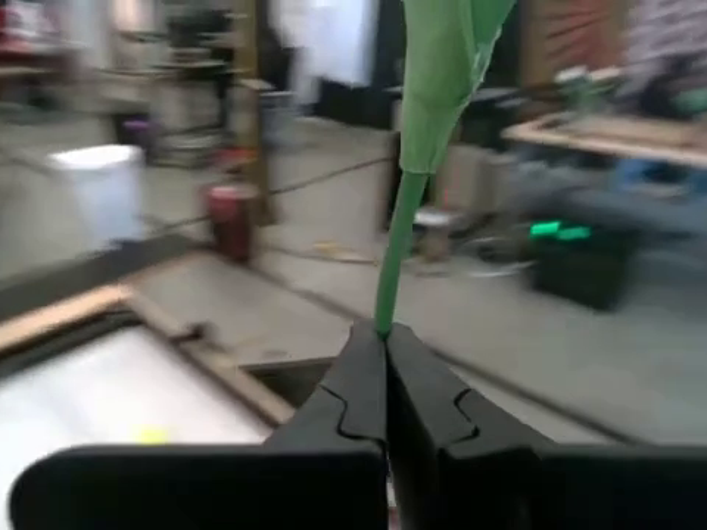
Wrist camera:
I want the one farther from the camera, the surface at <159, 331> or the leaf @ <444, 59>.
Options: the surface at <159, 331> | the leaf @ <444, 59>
the surface at <159, 331>
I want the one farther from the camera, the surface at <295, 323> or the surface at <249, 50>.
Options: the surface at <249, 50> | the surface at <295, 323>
the surface at <249, 50>
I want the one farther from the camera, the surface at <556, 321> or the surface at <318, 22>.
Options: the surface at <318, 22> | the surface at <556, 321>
the surface at <318, 22>
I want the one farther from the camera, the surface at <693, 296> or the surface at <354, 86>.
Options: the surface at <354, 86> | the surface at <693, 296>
the surface at <354, 86>
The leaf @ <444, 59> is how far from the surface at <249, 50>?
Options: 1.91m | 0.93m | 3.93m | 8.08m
3.93m
